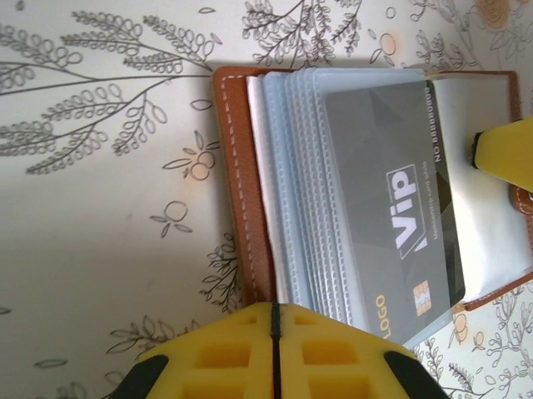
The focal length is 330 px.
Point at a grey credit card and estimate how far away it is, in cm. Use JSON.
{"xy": [386, 135], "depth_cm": 10.3}
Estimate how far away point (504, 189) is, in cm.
14.6
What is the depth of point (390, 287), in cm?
10.6
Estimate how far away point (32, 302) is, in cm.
7.0
